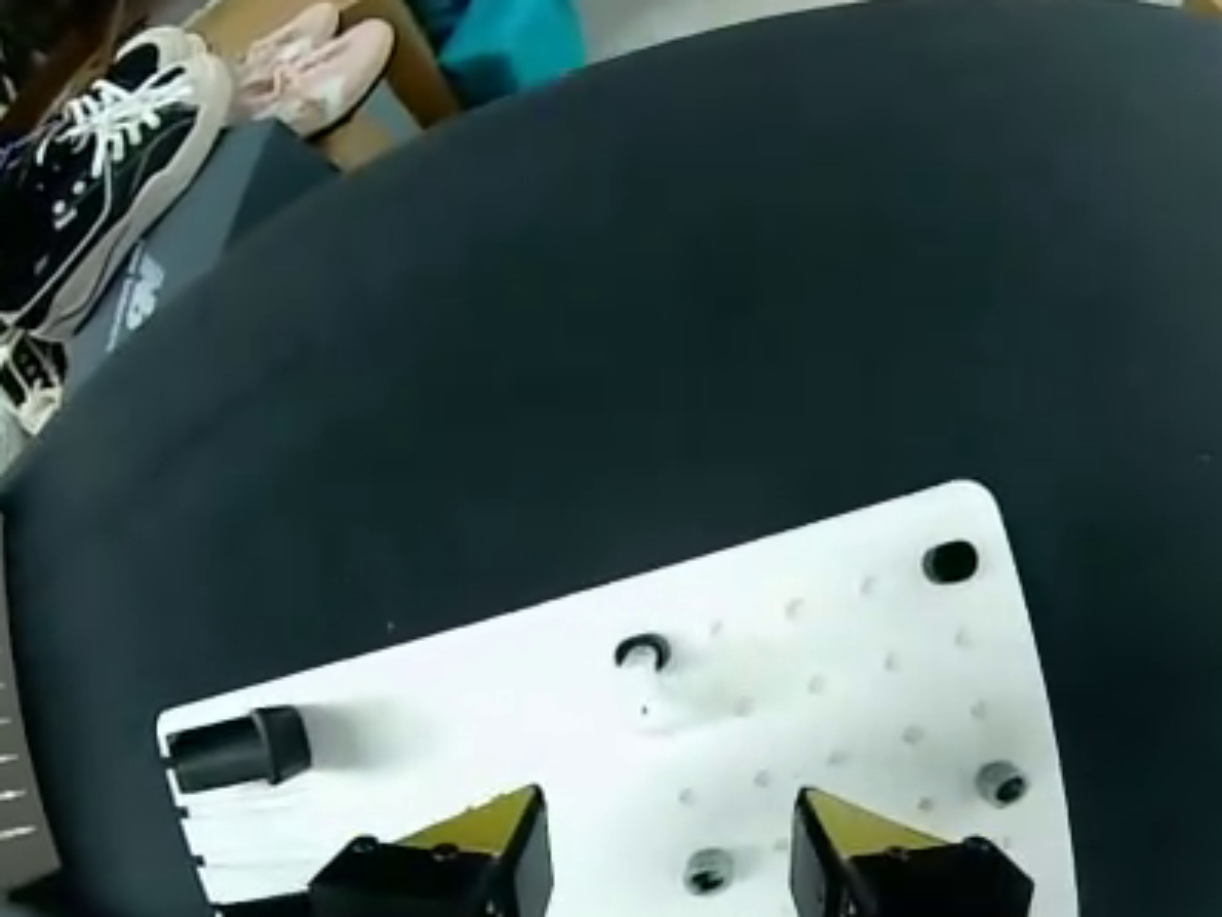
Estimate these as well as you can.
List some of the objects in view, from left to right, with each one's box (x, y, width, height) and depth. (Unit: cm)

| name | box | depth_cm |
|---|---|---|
| dark gray shoe box | [65, 123, 271, 265] | 37.8 |
| pink sneaker | [240, 22, 157, 116] | 45.9 |
| cardboard box | [314, 114, 80, 58] | 53.6 |

